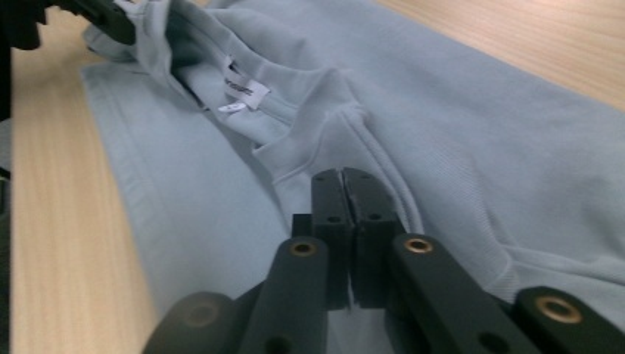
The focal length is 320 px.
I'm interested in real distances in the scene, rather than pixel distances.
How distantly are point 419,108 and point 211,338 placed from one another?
0.540 feet

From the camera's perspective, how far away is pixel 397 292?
0.070 metres

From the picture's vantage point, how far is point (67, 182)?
0.204m

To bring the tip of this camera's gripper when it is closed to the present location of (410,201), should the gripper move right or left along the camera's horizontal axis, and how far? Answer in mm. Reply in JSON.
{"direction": "right", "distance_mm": 28}

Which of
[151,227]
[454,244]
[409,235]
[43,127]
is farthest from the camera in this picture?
[43,127]

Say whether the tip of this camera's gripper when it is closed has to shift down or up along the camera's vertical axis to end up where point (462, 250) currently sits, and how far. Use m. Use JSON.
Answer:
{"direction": "down", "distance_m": 0.017}

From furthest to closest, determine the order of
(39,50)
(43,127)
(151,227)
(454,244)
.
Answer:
(39,50) > (43,127) > (151,227) > (454,244)

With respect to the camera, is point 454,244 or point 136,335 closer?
point 454,244

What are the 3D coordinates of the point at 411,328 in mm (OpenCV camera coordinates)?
(20, 30, 63)

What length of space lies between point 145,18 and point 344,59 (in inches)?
5.39

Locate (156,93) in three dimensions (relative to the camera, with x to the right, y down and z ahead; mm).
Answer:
(-118, -63, 242)

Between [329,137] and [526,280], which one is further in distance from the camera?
[329,137]

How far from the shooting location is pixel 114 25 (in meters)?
0.221

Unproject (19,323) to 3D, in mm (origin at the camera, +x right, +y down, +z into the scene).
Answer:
(-137, 69, 149)

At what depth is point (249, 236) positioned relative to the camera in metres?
0.154

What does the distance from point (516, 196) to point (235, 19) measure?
199mm

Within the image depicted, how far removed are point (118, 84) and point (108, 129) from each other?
5.5 centimetres

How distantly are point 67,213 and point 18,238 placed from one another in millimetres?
28

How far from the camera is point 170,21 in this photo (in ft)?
0.761

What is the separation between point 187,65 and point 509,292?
0.784ft

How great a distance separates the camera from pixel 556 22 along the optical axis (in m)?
0.207

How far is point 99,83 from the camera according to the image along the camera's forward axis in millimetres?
268

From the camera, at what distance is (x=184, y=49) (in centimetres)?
23.5

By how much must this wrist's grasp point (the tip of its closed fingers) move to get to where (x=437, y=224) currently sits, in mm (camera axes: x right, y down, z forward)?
(36, 11, 1)

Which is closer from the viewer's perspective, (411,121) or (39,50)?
(411,121)

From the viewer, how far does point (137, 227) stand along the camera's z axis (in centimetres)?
17.0

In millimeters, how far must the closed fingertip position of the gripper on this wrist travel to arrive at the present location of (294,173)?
55
